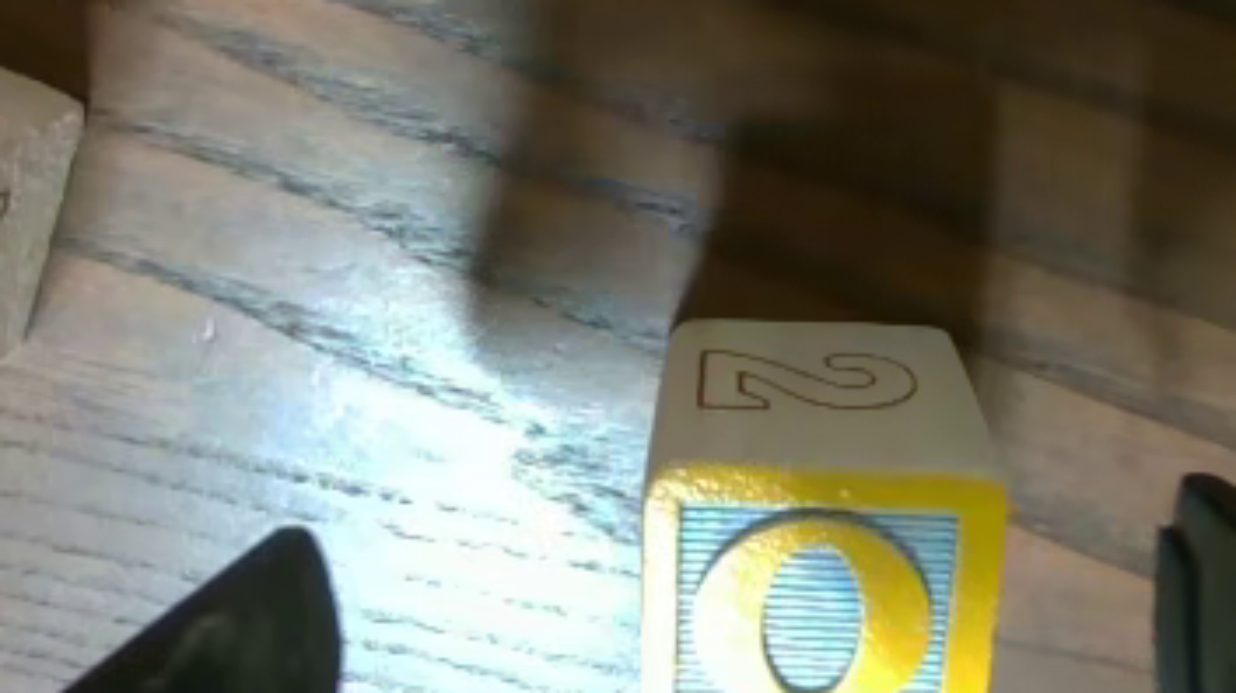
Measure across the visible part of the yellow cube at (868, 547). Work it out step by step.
Physical size ≈ 2.9 cm
Endpoints: (644, 541), (998, 552)
Apparent size = √((998 - 644)² + (552 - 541)²) = 354 px
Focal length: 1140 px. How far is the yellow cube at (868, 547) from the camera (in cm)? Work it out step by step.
Distance from the camera = focal length · physical size / apparent size = 1140 · 2.9 / 354 = 9.3 cm
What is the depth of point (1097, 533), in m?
0.126
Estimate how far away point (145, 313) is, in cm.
12.1
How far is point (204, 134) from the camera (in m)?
0.116
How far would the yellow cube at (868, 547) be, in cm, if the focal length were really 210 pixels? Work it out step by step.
Distance from the camera = focal length · physical size / apparent size = 210 · 2.9 / 354 = 1.7 cm
